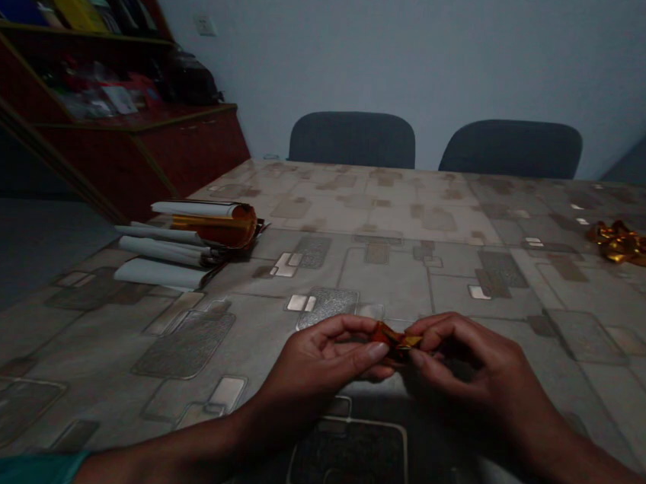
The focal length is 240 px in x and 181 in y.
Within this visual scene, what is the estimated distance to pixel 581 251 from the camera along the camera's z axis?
351 millimetres

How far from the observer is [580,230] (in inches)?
15.50

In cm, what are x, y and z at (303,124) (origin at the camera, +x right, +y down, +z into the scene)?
(-6.1, -49.3, 74.1)

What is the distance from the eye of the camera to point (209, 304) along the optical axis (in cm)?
33.5

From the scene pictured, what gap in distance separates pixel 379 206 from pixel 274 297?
317 millimetres

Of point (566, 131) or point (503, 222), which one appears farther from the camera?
point (566, 131)

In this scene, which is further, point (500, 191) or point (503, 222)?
point (500, 191)

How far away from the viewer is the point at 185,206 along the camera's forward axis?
41.0 cm

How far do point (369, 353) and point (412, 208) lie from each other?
1.280 feet

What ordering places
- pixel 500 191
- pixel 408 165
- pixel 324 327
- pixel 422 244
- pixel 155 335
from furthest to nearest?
pixel 408 165
pixel 500 191
pixel 422 244
pixel 155 335
pixel 324 327

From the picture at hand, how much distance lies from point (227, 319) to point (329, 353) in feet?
0.470

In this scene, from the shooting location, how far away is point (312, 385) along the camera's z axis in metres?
0.189

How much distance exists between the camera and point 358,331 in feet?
0.756

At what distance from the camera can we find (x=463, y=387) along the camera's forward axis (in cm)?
16.3

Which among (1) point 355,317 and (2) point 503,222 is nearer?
(1) point 355,317

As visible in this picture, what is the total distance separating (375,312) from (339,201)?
0.329m

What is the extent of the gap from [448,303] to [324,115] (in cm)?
76.5

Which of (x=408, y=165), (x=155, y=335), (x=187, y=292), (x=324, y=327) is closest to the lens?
(x=324, y=327)

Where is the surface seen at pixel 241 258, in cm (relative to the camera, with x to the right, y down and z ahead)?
(-12.0, 3.1, 39.9)

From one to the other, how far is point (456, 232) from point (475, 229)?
4.3cm

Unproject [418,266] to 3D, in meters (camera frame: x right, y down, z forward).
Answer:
(0.148, 0.050, 0.354)

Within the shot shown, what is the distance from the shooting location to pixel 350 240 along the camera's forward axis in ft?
1.361

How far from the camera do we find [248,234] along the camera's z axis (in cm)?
41.6
